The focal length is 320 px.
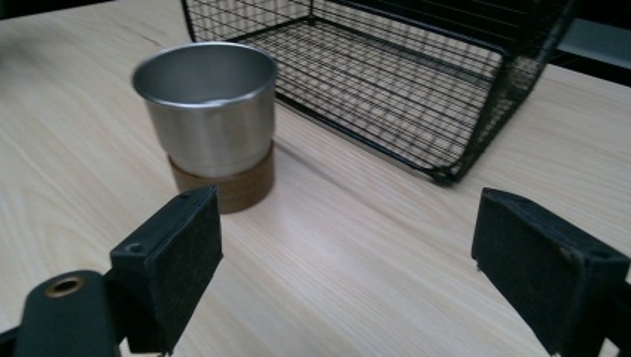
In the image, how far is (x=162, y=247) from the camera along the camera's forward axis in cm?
6.3

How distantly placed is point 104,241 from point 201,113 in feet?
0.35

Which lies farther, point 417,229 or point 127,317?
point 417,229

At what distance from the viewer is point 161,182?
232 millimetres

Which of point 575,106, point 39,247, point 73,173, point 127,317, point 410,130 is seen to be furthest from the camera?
point 575,106

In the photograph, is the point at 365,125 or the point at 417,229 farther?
the point at 365,125

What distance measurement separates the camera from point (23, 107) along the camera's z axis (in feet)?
0.94

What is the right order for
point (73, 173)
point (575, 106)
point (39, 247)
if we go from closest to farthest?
point (39, 247) < point (73, 173) < point (575, 106)

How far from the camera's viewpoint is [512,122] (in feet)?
1.04

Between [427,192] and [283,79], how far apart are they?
199mm

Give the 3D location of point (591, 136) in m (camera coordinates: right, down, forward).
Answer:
(0.264, -0.040, 0.307)

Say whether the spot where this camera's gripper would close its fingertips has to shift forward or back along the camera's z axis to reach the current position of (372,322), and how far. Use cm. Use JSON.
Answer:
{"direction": "forward", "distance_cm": 5.7}

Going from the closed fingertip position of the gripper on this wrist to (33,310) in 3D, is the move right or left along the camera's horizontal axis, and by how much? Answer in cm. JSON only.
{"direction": "left", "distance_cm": 5.3}

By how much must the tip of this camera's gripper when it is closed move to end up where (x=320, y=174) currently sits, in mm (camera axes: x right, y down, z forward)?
(-4, -9, 135)

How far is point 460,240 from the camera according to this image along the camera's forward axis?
8.30 inches

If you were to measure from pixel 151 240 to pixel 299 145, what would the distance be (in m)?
0.21

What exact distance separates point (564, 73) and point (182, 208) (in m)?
0.50

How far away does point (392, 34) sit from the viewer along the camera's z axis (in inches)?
18.50

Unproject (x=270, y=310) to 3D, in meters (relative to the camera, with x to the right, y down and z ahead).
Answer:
(-0.024, 0.070, 0.171)

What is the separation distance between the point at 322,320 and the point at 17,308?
15.5cm

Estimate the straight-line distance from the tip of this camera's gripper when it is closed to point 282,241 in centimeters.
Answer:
10.0

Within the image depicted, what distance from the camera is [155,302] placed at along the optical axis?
61 millimetres

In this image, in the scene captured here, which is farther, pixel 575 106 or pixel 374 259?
pixel 575 106

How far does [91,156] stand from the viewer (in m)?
0.25

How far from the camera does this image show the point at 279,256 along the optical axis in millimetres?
194

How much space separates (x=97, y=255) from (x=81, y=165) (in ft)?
0.29

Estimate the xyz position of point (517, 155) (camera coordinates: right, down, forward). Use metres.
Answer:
(0.175, -0.020, 0.279)
